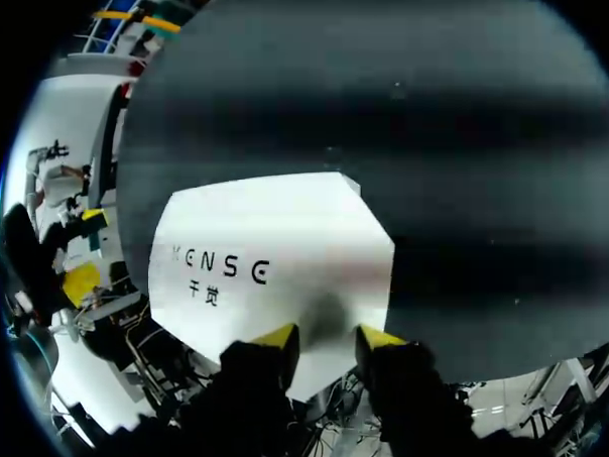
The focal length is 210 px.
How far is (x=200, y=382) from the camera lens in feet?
6.242

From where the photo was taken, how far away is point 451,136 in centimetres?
12.0

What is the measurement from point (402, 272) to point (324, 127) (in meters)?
0.135

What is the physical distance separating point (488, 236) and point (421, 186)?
6.7 centimetres

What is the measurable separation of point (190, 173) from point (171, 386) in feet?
8.752

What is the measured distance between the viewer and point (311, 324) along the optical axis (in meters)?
0.126

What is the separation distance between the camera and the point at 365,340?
0.089m

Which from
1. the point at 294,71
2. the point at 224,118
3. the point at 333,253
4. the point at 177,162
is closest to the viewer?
the point at 333,253

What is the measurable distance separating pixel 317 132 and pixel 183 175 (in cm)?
20.6

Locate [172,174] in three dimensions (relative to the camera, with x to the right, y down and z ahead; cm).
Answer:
(-20.5, -8.7, 27.5)

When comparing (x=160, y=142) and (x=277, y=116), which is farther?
(x=160, y=142)

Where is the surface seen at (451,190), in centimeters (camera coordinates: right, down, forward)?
(10.6, -3.0, 12.6)

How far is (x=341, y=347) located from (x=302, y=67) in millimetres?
242

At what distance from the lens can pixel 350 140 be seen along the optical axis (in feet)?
0.512

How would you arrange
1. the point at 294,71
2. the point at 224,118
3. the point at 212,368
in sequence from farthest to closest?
the point at 212,368, the point at 224,118, the point at 294,71

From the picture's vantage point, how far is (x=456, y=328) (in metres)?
0.131

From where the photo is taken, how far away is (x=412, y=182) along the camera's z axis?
139 millimetres

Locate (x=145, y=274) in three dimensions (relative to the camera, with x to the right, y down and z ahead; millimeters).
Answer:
(-383, 99, 390)

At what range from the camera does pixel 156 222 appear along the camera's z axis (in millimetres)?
317

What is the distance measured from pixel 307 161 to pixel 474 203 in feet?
0.458

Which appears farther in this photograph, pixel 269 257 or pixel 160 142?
pixel 160 142

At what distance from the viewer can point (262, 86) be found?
0.187m

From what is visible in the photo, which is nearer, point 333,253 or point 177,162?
point 333,253
